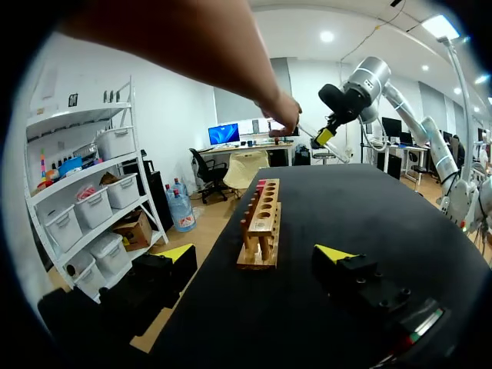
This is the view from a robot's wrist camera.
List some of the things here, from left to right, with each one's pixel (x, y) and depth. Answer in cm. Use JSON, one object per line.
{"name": "clear plastic storage bin", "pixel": [124, 192], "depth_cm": 101.0}
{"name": "cardboard box", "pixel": [135, 228], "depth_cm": 109.8}
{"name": "blue water bottle", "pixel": [181, 208], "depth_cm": 163.6}
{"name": "black office chair", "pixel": [213, 174], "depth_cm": 225.1}
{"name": "computer monitor", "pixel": [228, 133], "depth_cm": 282.8}
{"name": "beige chair", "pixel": [243, 167], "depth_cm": 206.3}
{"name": "wooden test tube rack", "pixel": [260, 225], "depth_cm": 24.3}
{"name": "wooden desk", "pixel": [287, 147], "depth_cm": 235.0}

